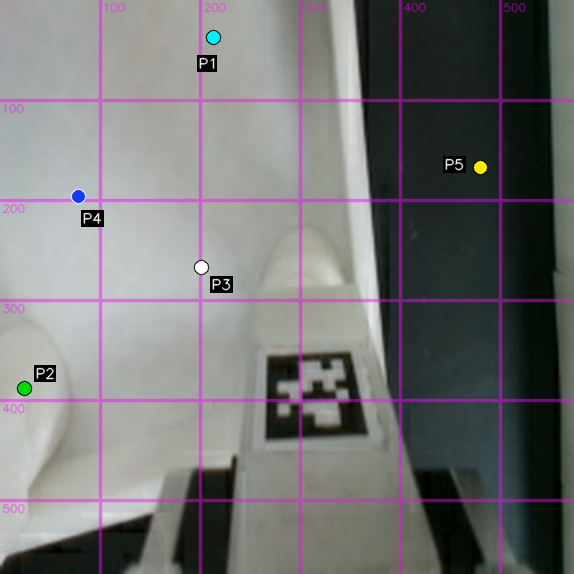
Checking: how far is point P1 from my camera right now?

14.6 cm

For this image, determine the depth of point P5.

15.0 cm

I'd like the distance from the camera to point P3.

15.7 cm

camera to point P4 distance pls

15.5 cm

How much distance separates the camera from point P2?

15.1 cm

